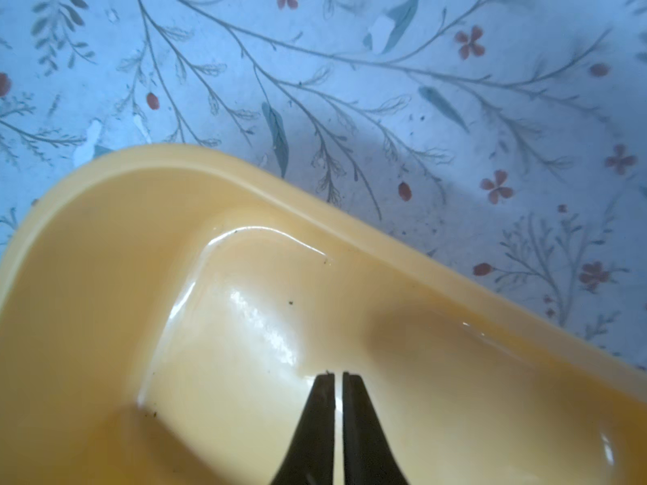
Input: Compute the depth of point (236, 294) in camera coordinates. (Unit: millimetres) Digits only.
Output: 134
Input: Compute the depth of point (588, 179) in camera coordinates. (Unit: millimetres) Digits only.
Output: 116
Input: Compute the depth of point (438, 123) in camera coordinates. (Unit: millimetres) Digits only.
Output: 122
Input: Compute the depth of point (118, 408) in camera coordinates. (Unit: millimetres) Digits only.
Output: 137
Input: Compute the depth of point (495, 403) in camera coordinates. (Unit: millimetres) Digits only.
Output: 124
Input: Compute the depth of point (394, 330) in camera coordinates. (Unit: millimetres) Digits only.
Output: 127
